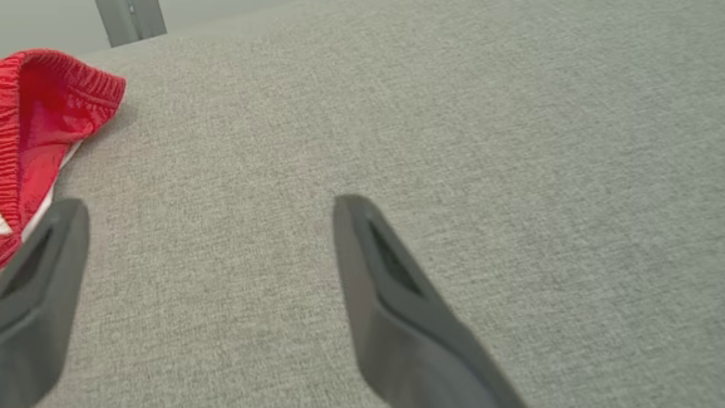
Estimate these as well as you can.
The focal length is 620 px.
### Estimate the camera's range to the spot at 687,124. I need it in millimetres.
296 mm

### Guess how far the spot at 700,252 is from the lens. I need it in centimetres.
24 cm

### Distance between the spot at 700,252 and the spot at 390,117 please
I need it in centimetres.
13 cm

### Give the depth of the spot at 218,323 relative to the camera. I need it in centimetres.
22 cm

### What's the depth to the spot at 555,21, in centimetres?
38 cm

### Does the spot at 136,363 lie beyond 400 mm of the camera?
No

